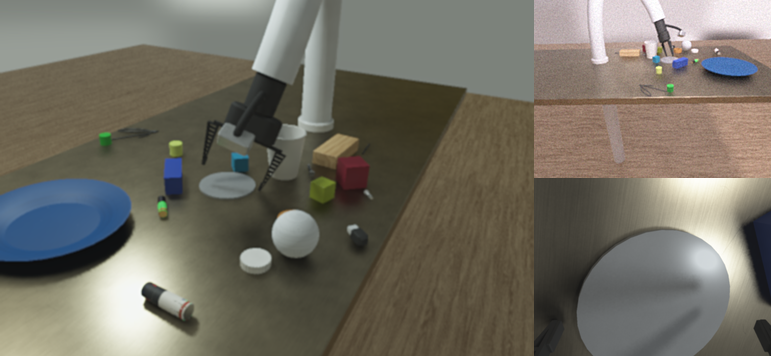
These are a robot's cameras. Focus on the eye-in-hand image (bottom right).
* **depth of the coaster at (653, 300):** 5.2 in.
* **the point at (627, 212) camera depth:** 4.5 in.
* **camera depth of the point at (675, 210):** 4.8 in.
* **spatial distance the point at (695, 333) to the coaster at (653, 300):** 1.8 in.
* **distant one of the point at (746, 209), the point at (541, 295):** The point at (746, 209).
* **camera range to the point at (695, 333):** 6.0 in.
